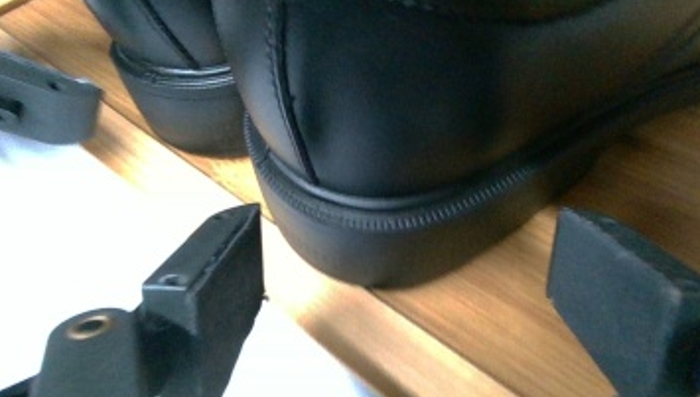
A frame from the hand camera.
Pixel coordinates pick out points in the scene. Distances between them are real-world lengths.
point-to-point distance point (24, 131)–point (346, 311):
4.4 inches.
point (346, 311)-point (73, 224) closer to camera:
Point (346, 311).
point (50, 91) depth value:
5.1 inches.
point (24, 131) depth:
5.3 inches.
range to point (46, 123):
5.3 inches.
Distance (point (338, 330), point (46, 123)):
4.3 inches.
